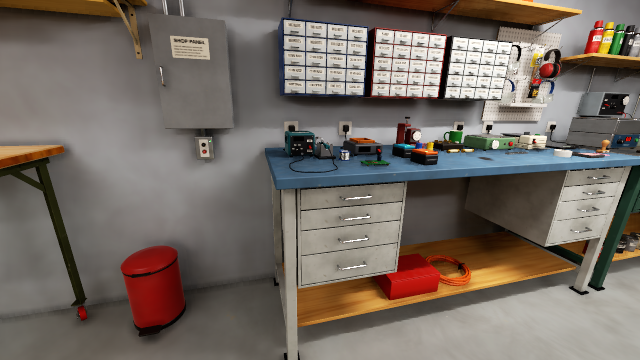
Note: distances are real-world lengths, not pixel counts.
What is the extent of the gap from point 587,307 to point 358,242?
63.11 inches

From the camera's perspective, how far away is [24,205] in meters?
1.25

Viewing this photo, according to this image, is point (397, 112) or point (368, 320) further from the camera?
point (397, 112)

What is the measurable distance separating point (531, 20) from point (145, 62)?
2321mm

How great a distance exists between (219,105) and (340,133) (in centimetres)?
71.1

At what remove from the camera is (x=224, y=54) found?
1.21 meters

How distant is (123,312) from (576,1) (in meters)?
3.56

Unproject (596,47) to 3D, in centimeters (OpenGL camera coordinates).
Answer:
(181.8, 87.1, -164.7)

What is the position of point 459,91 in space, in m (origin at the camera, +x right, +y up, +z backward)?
(0.847, 0.537, -1.520)

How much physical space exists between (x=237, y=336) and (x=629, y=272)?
2763 millimetres

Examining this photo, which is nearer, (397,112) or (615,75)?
(397,112)

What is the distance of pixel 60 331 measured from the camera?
129.6cm

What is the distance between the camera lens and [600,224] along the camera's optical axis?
146.5cm

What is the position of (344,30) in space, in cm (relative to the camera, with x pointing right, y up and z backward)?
(12.3, 74.9, -125.5)

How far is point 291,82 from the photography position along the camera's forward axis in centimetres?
125.7

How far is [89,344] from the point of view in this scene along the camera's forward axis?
4.030ft

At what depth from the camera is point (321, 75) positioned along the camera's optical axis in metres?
1.29

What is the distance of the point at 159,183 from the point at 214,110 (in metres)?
0.53

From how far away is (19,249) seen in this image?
4.266ft

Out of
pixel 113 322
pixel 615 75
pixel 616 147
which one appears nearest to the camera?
pixel 113 322

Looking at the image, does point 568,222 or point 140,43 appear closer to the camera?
point 140,43

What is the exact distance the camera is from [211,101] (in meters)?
1.25

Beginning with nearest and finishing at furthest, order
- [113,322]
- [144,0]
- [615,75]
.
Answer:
1. [144,0]
2. [113,322]
3. [615,75]
